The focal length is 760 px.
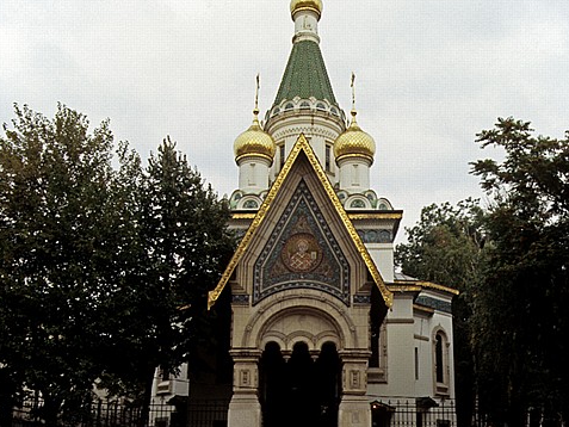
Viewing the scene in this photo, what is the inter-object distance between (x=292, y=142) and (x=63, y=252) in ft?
54.4

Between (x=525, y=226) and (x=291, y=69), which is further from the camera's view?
(x=291, y=69)

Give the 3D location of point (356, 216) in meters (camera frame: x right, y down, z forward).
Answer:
(3.06, 0.13, 32.49)

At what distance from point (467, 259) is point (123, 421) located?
79.8ft

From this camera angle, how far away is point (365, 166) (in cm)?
3457

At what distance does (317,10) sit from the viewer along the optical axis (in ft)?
136

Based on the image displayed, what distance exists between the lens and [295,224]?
2240 centimetres

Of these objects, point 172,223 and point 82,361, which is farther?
point 172,223

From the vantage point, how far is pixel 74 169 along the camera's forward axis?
979 inches

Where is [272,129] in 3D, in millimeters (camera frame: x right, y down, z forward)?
(-582, -4155, 37867)

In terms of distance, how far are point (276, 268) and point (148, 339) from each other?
457 centimetres

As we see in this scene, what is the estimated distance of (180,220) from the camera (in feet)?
82.2

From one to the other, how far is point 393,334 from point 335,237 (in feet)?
35.1

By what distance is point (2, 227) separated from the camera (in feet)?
74.2

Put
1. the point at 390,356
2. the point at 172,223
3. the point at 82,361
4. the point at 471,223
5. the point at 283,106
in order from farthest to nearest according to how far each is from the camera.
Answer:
the point at 471,223
the point at 283,106
the point at 390,356
the point at 172,223
the point at 82,361

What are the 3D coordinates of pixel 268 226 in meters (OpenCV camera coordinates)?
(-0.45, 0.37, 22.38)

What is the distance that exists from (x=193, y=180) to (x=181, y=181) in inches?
16.5

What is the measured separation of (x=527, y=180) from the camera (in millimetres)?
23180

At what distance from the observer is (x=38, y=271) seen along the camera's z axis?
22027 millimetres

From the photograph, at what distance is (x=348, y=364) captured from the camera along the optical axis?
2107 centimetres

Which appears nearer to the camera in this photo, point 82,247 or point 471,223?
point 82,247

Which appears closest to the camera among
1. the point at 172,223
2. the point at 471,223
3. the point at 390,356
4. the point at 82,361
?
the point at 82,361

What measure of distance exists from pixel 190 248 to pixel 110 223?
325 centimetres
